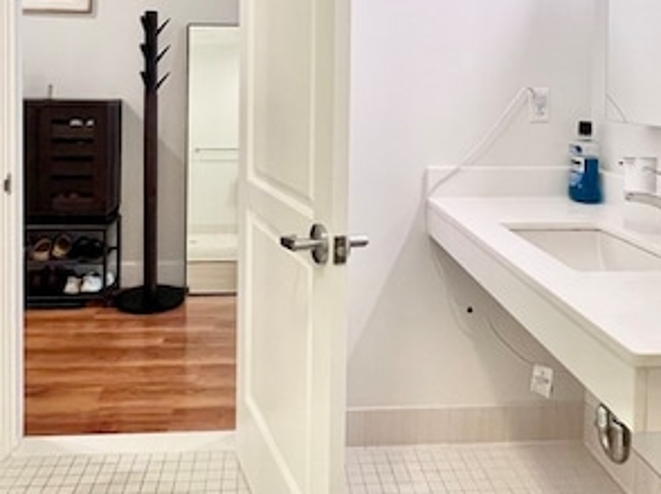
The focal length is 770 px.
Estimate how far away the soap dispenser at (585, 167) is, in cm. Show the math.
Edge pixels: (585, 120), (585, 204)
Actual size ≈ 25.9 cm
Apparent size = 204 − 120 = 84 px
Depth = focal length × actual size / apparent size = 770 × 25.9 / 84 = 237.4 cm
